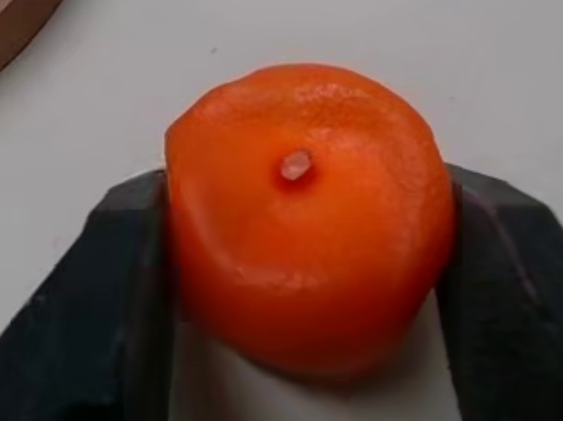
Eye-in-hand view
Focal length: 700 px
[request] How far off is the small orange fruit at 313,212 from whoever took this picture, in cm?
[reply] about 8.3 centimeters
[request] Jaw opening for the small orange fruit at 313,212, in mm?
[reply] about 35 millimeters
